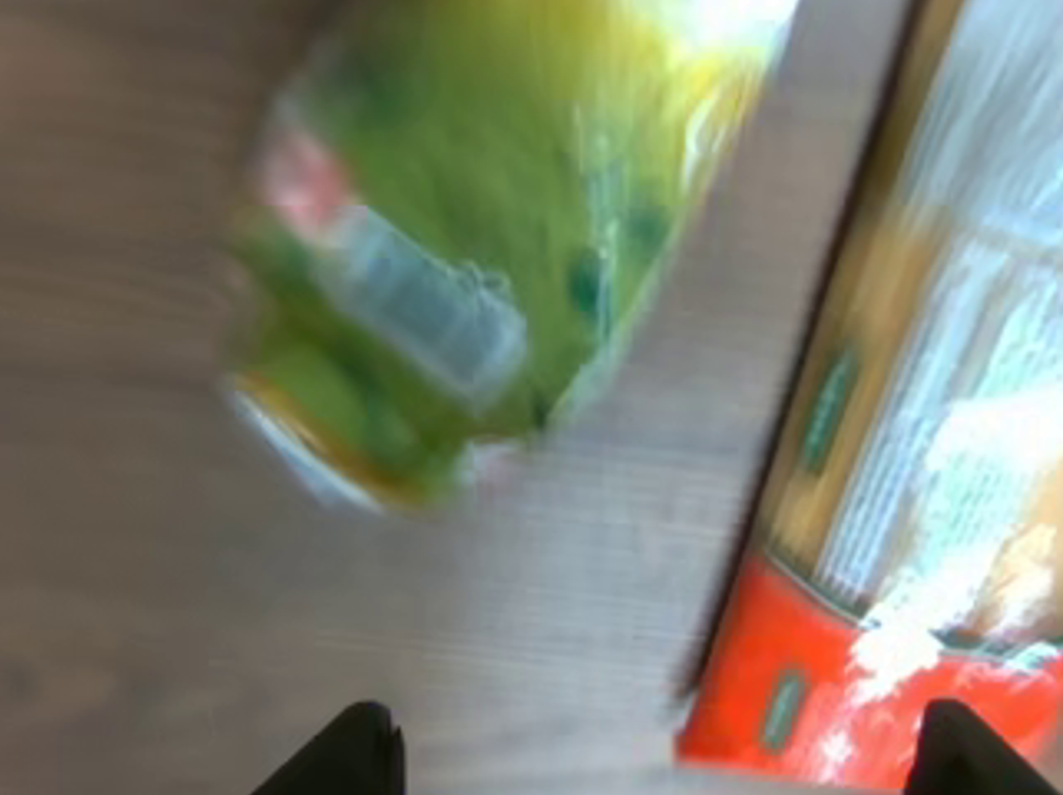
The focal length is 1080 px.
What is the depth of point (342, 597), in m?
0.27
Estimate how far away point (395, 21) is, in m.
0.17
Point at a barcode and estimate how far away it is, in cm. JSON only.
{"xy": [428, 306], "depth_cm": 18.7}
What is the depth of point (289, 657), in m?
0.27
